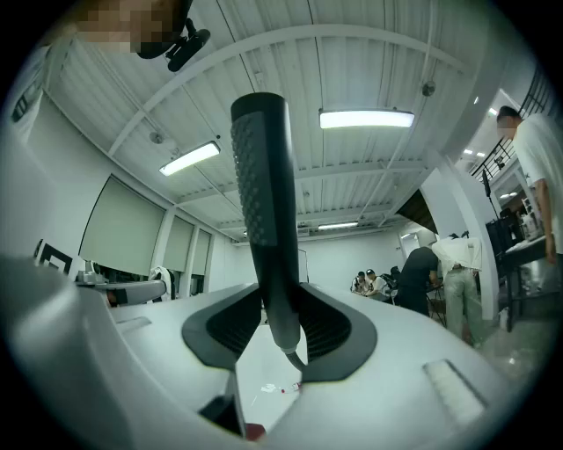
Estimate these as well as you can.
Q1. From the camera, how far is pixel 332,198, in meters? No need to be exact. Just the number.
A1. 3.1

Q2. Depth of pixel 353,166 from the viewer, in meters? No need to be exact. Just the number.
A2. 2.0

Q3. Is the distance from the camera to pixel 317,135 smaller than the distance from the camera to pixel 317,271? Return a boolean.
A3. True

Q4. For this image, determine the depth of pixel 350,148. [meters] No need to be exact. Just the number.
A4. 1.8

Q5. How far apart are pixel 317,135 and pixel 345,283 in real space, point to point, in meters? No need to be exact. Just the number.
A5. 4.4

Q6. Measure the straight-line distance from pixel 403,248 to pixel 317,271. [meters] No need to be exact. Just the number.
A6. 3.4

